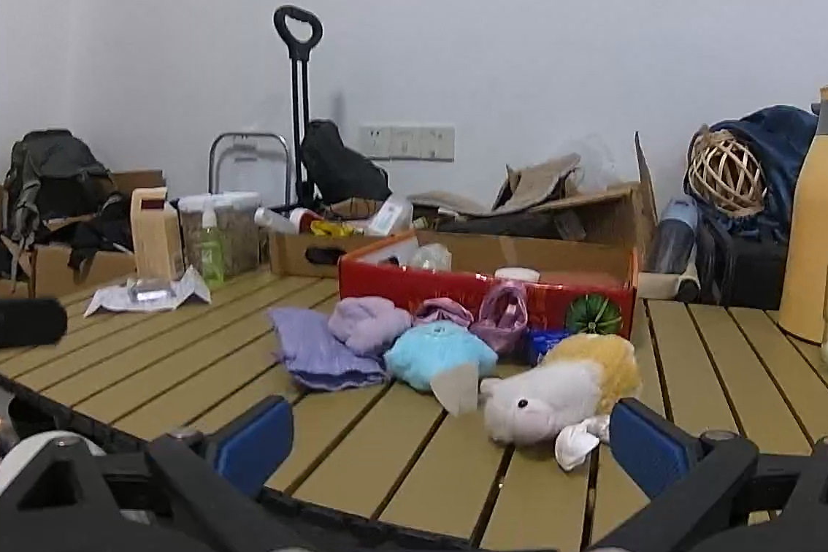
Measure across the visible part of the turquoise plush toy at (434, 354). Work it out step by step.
Physical size ≈ 9.1 cm
Endpoints: (384, 362), (490, 347)
Size in pixels = √((490 - 384)² + (362 - 347)²) = 107 px
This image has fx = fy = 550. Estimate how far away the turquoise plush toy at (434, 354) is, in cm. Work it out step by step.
Distance = focal length · physical size / size in pixels = 550 · 9.1 / 107 = 46.8 cm
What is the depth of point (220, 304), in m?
0.668
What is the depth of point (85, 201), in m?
1.437
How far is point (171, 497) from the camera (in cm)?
7.4
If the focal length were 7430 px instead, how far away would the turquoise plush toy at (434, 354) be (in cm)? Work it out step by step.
Distance = focal length · physical size / size in pixels = 7430 · 9.1 / 107 = 631.9 cm
